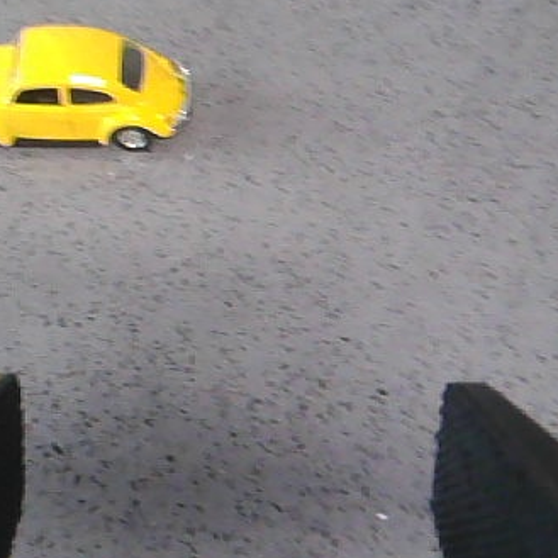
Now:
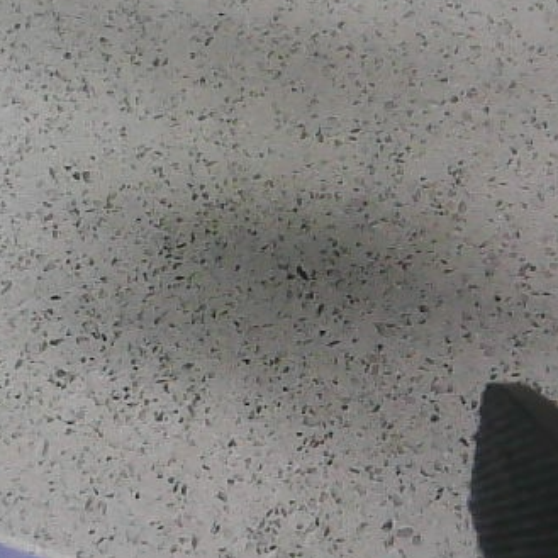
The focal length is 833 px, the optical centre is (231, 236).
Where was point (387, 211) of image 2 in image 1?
[125, 375]
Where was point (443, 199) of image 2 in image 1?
[173, 355]
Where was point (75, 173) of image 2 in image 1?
out of view
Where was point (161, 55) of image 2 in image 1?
out of view
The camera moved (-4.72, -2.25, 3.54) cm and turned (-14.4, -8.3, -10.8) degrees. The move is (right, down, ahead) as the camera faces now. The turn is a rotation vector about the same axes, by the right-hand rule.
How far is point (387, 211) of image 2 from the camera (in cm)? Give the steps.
Match in image 1: (125, 375)
Lens distortion: small
With the camera's turn undone = (125, 375) rotated by (14.4, 8.3, 10.8) degrees = (242, 154)
Parallax in x = 242 - 387 = -145 px
Pixels from centre = 242 - 231 = 11 px
Depth = (focal length * move right - pixels from centre * move ahead) / parallax = (833 * (-4.72) - 11 * 3.54) / (-145) = (-3931.76 - 38.94) / (-145) = -3970.7 / (-145) = 27.4 cm
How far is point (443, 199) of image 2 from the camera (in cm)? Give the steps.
Match in image 1: (173, 355)
Lens distortion: small
With the camera's turn undone = (173, 355) rotated by (14.4, 8.3, 10.8) degrees = (292, 144)
Parallax in x = 292 - 443 = -151 px
Pixels from centre = 292 - 231 = 61 px
Depth = (focal length * move right - pixels from centre * move ahead) / parallax = (833 * (-4.72) - 61 * 3.54) / (-151) = (-3931.76 - 215.94) / (-151) = -4147.7 / (-151) = 27.5 cm
